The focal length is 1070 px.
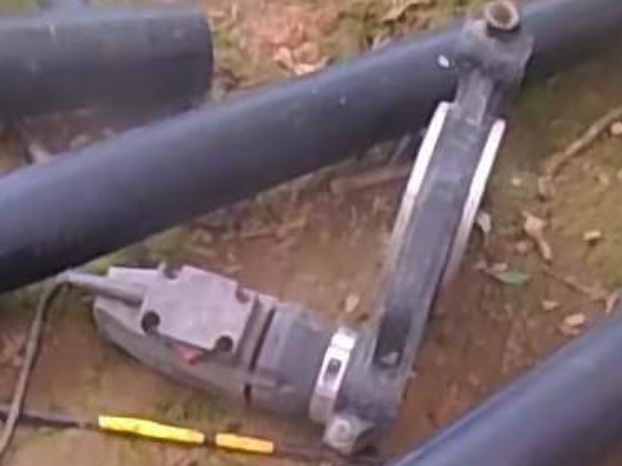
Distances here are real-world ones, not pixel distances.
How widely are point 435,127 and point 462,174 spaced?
59mm

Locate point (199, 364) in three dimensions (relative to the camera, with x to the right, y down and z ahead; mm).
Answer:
(-78, 93, 758)

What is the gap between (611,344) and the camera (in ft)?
2.568

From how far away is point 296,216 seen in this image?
99.1 cm

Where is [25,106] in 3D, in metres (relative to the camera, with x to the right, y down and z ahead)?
(-0.265, -0.118, 0.998)

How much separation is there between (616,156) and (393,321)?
0.456 meters

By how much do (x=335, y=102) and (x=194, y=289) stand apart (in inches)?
10.73

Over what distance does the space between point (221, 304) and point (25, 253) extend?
0.565ft

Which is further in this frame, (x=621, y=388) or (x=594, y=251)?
(x=594, y=251)

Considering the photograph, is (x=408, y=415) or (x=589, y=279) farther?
(x=589, y=279)

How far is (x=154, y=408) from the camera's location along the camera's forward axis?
2.726ft

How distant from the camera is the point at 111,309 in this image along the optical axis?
782mm

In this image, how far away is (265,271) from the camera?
947mm

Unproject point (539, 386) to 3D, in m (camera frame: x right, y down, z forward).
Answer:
(0.160, 0.108, 0.748)

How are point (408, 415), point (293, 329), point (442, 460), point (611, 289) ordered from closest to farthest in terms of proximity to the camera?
point (442, 460) < point (293, 329) < point (408, 415) < point (611, 289)

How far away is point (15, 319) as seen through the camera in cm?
87.4

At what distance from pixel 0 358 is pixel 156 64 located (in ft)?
1.085

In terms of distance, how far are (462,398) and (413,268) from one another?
0.588 ft

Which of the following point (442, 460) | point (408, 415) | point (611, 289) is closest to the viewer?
point (442, 460)

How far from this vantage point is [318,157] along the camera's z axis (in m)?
0.992

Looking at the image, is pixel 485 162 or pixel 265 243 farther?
pixel 265 243

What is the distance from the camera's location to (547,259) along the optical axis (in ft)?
3.255

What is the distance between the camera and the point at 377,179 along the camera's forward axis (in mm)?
1028
